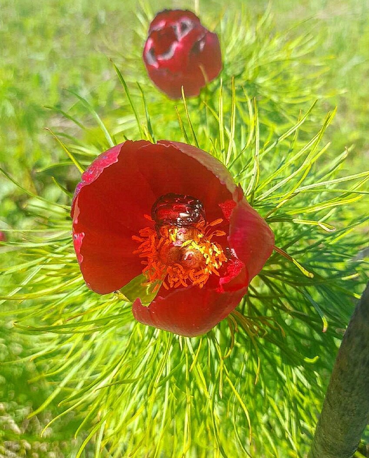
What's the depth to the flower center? 9.9 inches
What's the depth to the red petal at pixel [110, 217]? 9.6 inches
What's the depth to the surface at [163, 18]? 12.6 inches
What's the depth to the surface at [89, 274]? 9.0 inches
